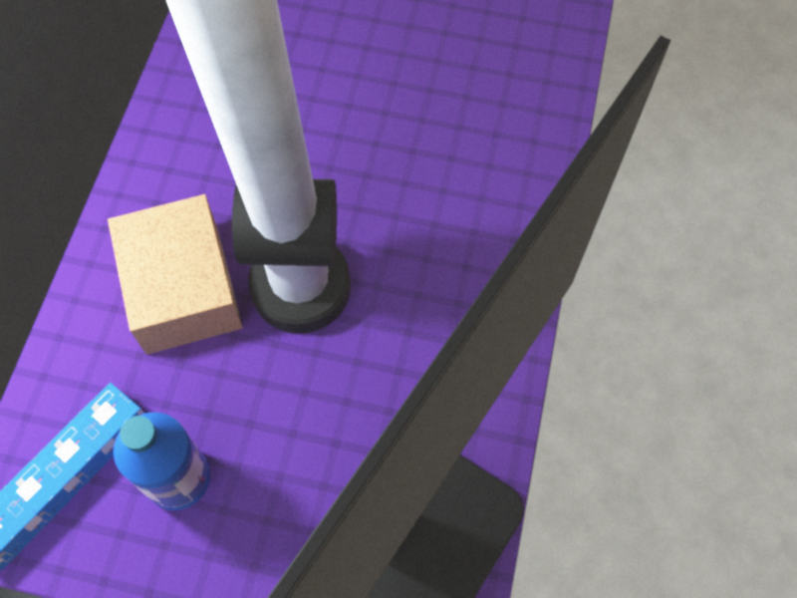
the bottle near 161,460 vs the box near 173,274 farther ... The box
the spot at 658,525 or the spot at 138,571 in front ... The spot at 138,571
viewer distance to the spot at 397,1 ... 48.7 in
